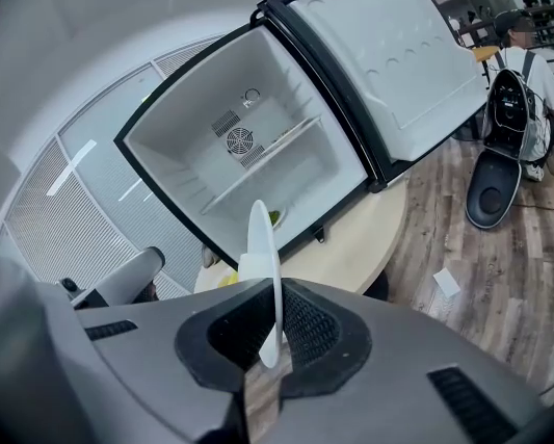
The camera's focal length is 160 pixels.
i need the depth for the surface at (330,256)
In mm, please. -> about 323mm
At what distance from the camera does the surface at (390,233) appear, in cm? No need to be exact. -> about 26cm
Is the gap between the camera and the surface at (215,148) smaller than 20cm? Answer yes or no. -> no
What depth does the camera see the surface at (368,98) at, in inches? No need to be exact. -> about 8in
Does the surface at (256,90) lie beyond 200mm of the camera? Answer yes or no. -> yes
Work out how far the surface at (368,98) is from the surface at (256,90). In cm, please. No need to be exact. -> about 35cm
